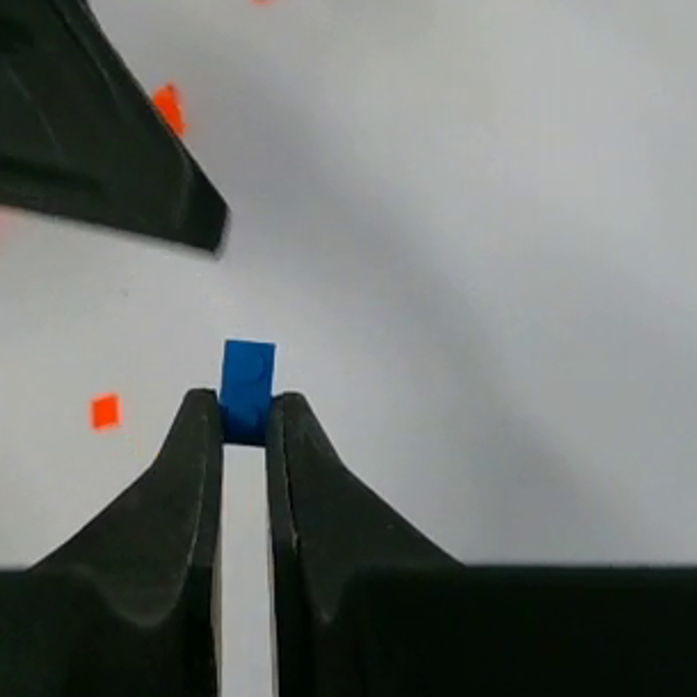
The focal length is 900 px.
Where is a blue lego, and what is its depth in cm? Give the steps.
Location: (243, 396)
Edge pixels: (240, 444), (250, 344)
Size in pixels = √((250 - 240)² + (444 - 344)²) = 100 px
Real size ≈ 1.6 cm
Depth = focal length · real size / size in pixels = 900 · 1.6 / 100 = 14.4 cm
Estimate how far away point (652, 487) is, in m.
0.321
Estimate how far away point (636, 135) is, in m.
0.359
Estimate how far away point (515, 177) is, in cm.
38.1
